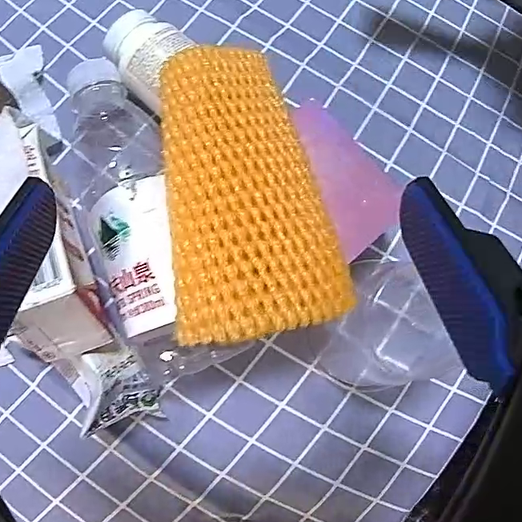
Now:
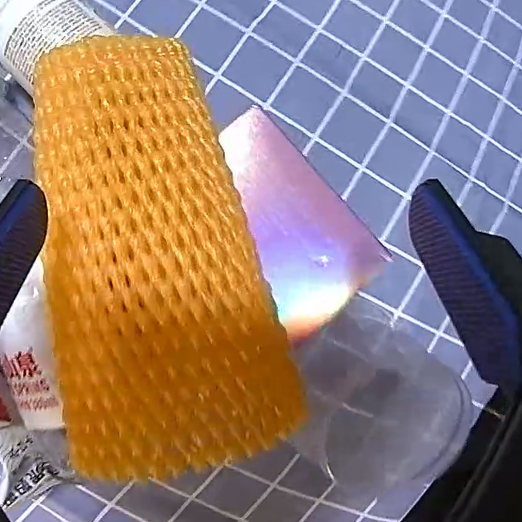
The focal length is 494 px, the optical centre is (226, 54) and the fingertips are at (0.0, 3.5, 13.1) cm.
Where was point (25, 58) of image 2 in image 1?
[145, 70]
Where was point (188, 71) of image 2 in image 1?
[269, 71]
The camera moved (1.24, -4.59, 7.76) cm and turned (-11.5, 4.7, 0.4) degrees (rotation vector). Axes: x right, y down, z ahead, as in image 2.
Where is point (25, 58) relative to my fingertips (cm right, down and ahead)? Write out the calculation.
In image 1: (145, 70)
Lens distortion: significant, but it mostly cancels in the depth
Corrected for the turn = (145, 70) rotated by (11.5, -4.7, -0.4) degrees = (101, -30)
Shift in y = -30 - 58 = -88 px
Pixels from centre = -30 - 54 = -84 px
Depth = (focal length × move down - pixels from centre × move ahead) / shift = (494 × (-4.59) - (-84) × 7.76) / (-88) = (-2267.46 - (-651.84)) / (-88) = -1615.62 / (-88) = 18.4 cm
Right of the camera ≈ -8.0 cm
Down from the camera ≈ 0.2 cm
From the fingertips = (right, down, depth) - fingertips = (-8.0, 0.2, 18.4) - (0.0, 3.5, 13.1) = (-8.0, -3.3, 5.3) cm
If I closed now, would that point be between the fingertips? no
